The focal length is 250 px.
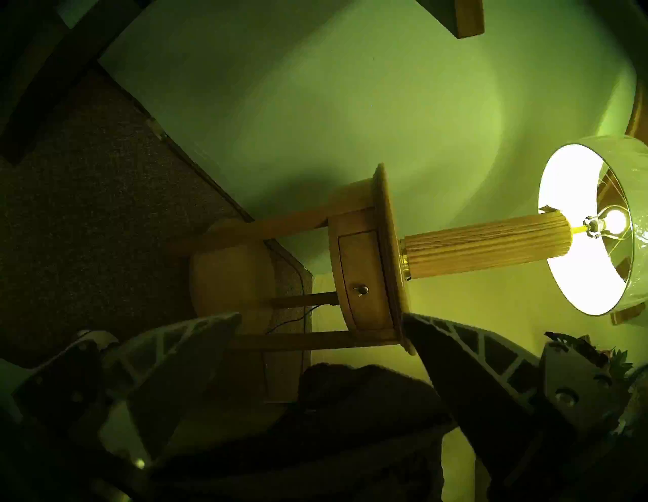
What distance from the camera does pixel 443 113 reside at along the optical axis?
0.653 m

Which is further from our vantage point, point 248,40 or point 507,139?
point 507,139

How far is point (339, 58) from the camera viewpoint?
0.537m

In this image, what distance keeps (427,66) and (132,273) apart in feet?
2.957

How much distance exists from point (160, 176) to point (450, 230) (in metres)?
0.848

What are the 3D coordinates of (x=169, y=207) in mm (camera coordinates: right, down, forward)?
(-468, -129, 717)

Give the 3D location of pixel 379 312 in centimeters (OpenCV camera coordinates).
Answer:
(11.3, 12.3, 47.6)

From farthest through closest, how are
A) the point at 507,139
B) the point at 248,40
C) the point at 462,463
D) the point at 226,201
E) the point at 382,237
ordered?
1. the point at 226,201
2. the point at 507,139
3. the point at 462,463
4. the point at 248,40
5. the point at 382,237

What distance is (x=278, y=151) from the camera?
78.7 cm

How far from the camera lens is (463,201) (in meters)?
0.989

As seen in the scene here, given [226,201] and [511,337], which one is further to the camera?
[511,337]

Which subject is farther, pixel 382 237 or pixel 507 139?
pixel 507 139

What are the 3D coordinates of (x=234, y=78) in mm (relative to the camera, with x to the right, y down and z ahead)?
(-225, -439, 577)

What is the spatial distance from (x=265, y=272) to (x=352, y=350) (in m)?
0.779

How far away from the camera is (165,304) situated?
64.8 centimetres

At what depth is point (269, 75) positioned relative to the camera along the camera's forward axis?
574 mm

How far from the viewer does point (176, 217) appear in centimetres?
73.7

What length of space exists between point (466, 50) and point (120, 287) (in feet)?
3.322

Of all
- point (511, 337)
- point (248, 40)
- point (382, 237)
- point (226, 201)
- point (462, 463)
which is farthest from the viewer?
point (511, 337)

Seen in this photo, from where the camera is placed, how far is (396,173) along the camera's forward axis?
2.844ft

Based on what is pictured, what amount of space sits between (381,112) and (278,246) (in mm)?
886

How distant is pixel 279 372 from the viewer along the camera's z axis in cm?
113.2

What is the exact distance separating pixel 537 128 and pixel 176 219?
1183mm
